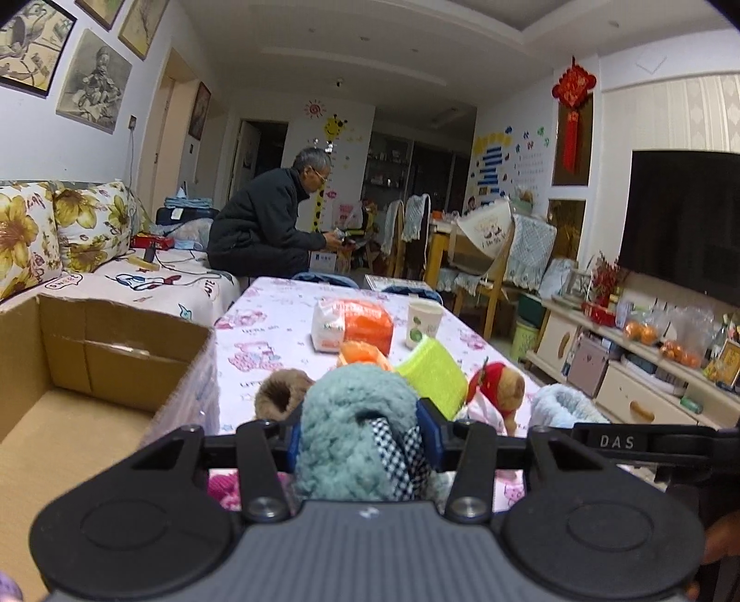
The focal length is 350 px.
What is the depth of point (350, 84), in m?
2.91
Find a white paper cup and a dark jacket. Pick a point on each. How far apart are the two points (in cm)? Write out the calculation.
White paper cup: at (425, 314), depth: about 56.0 cm
Dark jacket: at (260, 214), depth: about 131.4 cm
Offset across the image: about 68.6 cm
Depth offset = 131.4 - 56.0 = 75.4 cm
Distance = sqrt(offset across the image^2 + depth offset^2) = sqrt(68.6^2 + 75.4^2) = 101.9 cm
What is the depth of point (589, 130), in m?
1.46
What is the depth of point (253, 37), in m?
1.93
